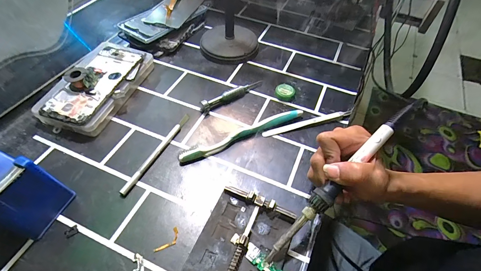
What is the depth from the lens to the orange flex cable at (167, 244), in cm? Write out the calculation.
Edges: (177, 227), (154, 252)
True size across the view ≈ 3.5 cm
Size in pixels = √((177 - 154)² + (252 - 227)²) = 34 px
Focal length ≈ 270 px
Depth = focal length · true size / size in pixels = 270 · 3.5 / 34 = 27.8 cm
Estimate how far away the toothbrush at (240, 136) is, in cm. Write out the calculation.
Edges: (178, 161), (302, 110)
True size across the view ≈ 18.2 cm
Size in pixels = √((302 - 178)² + (161 - 110)²) = 134 px
Depth = focal length · true size / size in pixels = 270 · 18.2 / 134 = 36.7 cm
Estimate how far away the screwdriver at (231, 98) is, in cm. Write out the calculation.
Edges: (200, 109), (262, 80)
True size across the view ≈ 10.6 cm
Size in pixels = √((262 - 200)² + (109 - 80)²) = 68 px
Depth = focal length · true size / size in pixels = 270 · 10.6 / 68 = 42.1 cm
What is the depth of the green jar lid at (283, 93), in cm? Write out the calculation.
Edges: (274, 92), (295, 92)
True size across the view ≈ 3.3 cm
Size in pixels = 295 - 274 = 21 px
Depth = focal length · true size / size in pixels = 270 · 3.3 / 21 = 42.4 cm
